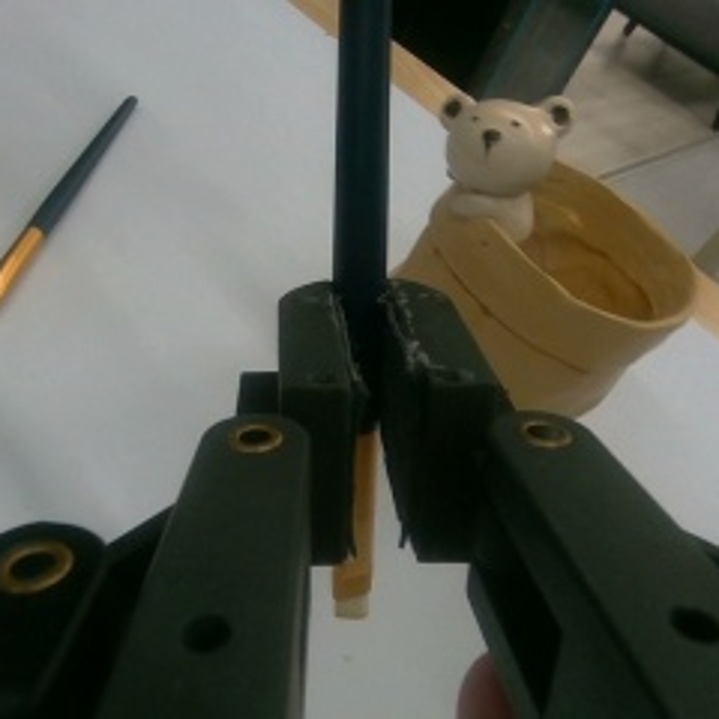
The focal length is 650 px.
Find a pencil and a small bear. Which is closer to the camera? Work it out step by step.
Pencil: at (13, 262), depth: about 20.9 cm
Small bear: at (504, 130), depth: about 16.1 cm
Compare the depths: 16.1 < 20.9
Closer: small bear
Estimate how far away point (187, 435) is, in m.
0.194
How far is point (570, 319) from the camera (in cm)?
16.6
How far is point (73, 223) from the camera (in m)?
0.238
